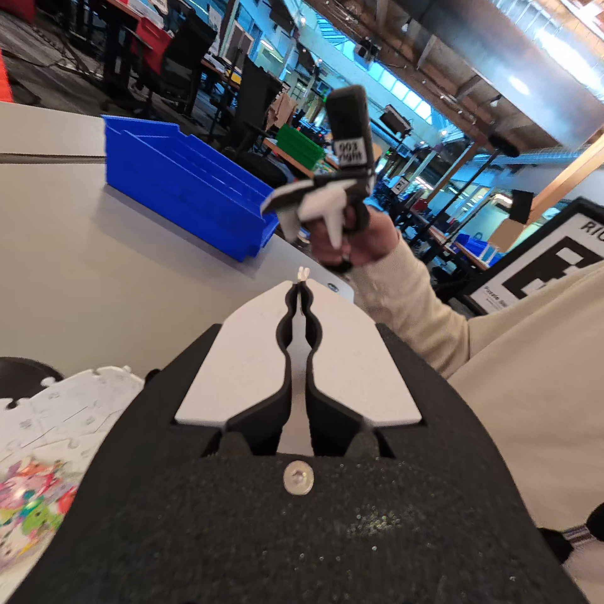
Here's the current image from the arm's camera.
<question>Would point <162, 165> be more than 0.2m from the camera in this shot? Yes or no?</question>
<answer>Yes.</answer>
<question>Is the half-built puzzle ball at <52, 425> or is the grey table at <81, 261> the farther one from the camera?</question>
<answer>The grey table.</answer>
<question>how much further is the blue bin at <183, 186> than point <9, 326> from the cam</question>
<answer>0.196m.</answer>
